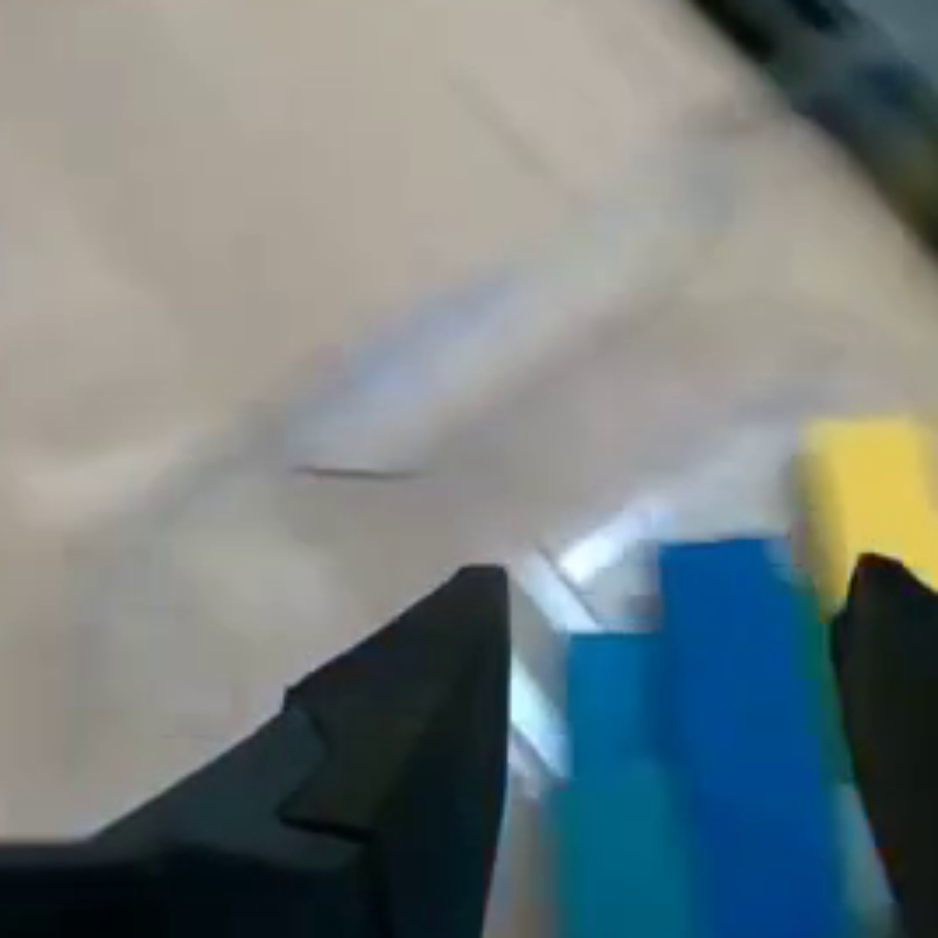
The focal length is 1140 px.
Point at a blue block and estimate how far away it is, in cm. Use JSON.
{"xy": [743, 740], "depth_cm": 19.7}
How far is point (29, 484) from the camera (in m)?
0.241
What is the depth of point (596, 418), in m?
0.252
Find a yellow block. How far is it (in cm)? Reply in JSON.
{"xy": [873, 470], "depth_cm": 22.8}
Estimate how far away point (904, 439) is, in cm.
23.1
